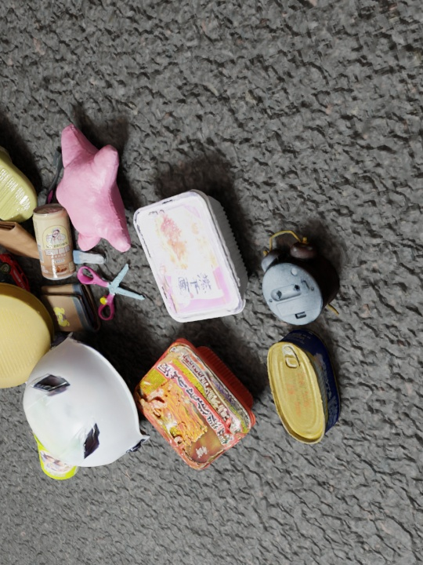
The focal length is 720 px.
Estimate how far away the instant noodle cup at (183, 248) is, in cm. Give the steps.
Endpoints: (172, 196), (216, 318)
True size: about 17.7 cm
Apparent size = sqrt((216 - 172)^2 + (318 - 196)^2) = 130 px
Depth = focal length * true size / apparent size = 720 * 17.7 / 130 = 98.0 cm
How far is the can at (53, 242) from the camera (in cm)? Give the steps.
Endpoints: (48, 203), (61, 279)
True size: about 12.7 cm
Apparent size = sqrt((61 - 48)^2 + (279 - 203)^2) = 77 px
Depth = focal length * true size / apparent size = 720 * 12.7 / 77 = 118.8 cm
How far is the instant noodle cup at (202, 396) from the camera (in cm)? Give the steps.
Endpoints: (157, 360), (234, 446)
True size: about 17.2 cm
Apparent size = sqrt((234 - 157)^2 + (446 - 360)^2) = 115 px
Depth = focal length * true size / apparent size = 720 * 17.2 / 115 = 107.7 cm
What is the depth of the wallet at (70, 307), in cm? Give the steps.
Endpoints: (41, 287), (98, 329)
True size: about 12.3 cm
Apparent size = sqrt((98 - 41)^2 + (329 - 287)^2) = 71 px
Depth = focal length * true size / apparent size = 720 * 12.3 / 71 = 124.7 cm
